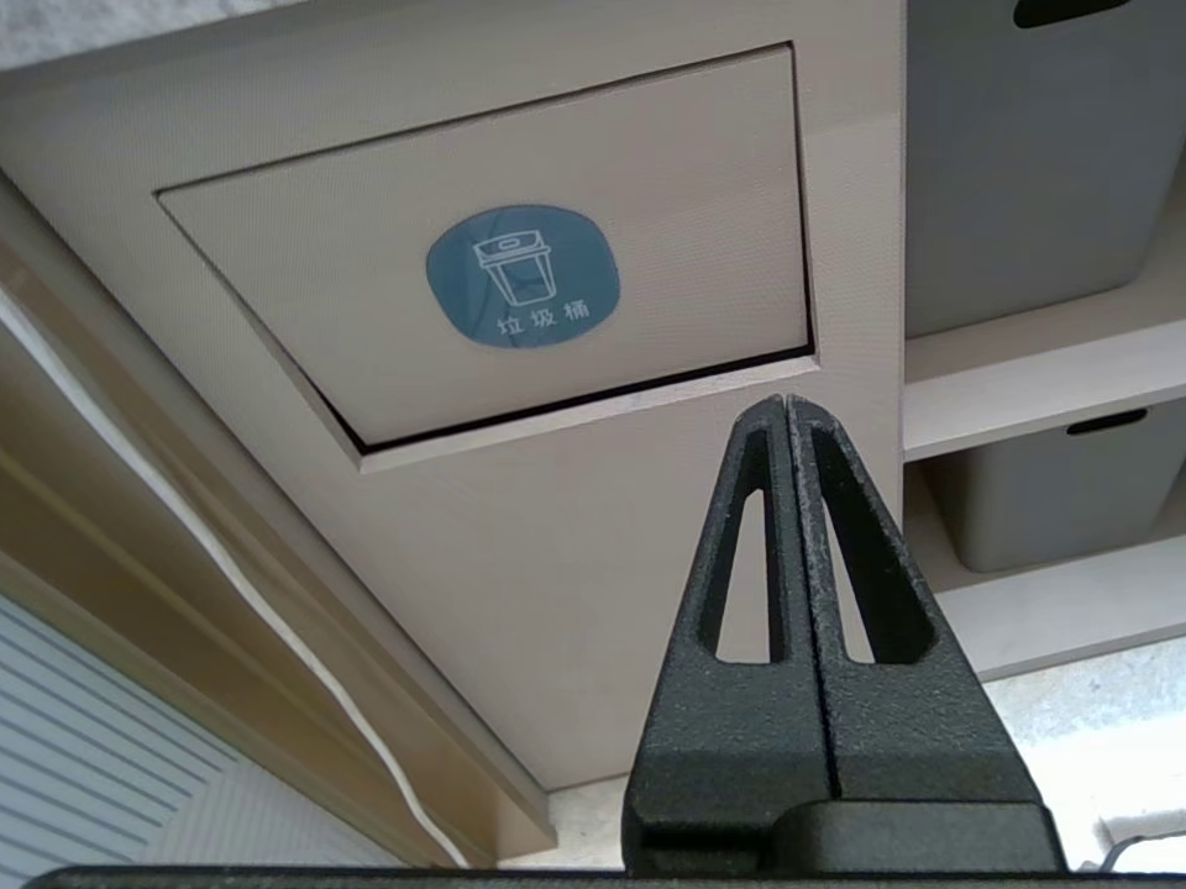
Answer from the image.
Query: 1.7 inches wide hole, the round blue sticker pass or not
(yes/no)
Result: No
